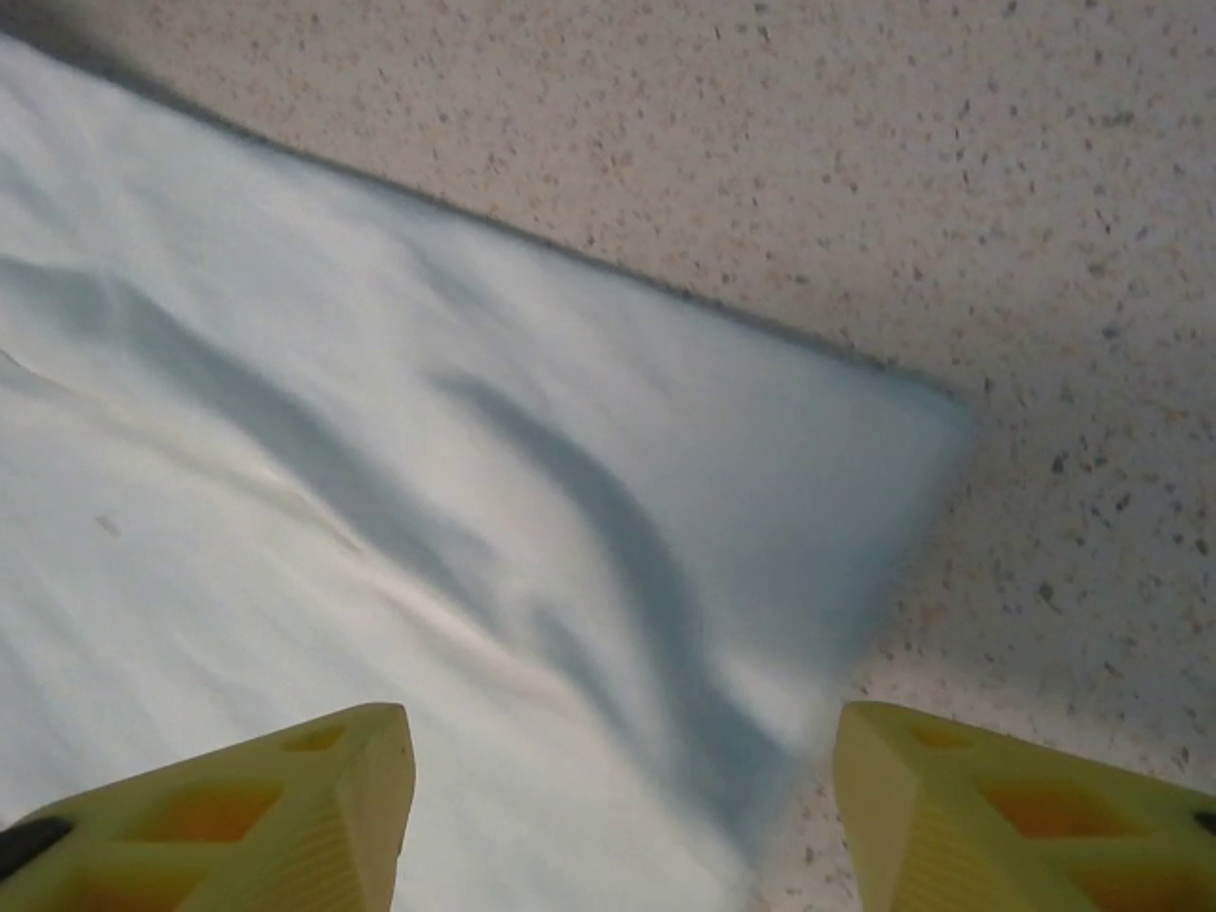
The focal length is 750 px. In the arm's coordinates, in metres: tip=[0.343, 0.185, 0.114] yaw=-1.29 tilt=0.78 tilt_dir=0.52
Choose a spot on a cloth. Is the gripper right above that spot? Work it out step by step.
Cloth: at (348, 445)
Spot straight below the gripper: (713, 713)
Error right in the image: about -0.109 m
Error up in the image: about 0.079 m
Image right, in the arm's axes = (cos(yaw), sin(yaw)) = (cos(-1.29), sin(-1.29)) = (0.277, -0.961)
Image up, in the arm's axes = (-sin(yaw), cos(yaw)) = (0.961, 0.277)
Move = error right * image right + error up * image up = -0.109 * (0.277, -0.961) + 0.079 * (0.961, 0.277) = (0.046, 0.127) m
Goal = tip + move = (0.343, 0.185) + (0.046, 0.127) = (0.389, 0.312) m
Distance to move = sqrt(0.046^2 + 0.127^2) = 0.135 m
Lined up (within 0.02 m)? 0.135 >= 0.02, so no
